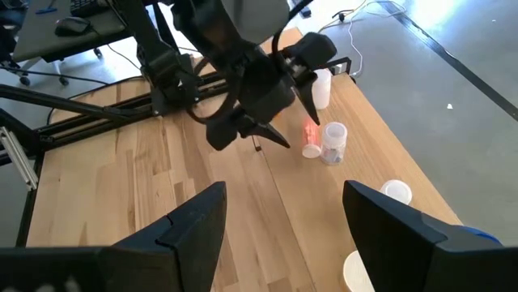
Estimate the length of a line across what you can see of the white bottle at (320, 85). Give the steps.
Physical size ≈ 6.7 cm
Opposite edges: (319, 109), (322, 69)
Size in the image = √((322 - 319)² + (109 - 69)²) = 40 px
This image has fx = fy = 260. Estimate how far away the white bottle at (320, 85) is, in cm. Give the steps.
Distance = focal length · physical size / size in the image = 260 · 6.7 / 40 = 43.5 cm
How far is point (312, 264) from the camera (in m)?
0.31
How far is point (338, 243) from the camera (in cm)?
32.4
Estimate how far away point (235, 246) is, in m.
0.48
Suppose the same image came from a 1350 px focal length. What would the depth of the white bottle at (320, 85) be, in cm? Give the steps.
Distance = focal length · physical size / size in the image = 1350 · 6.7 / 40 = 226.1 cm
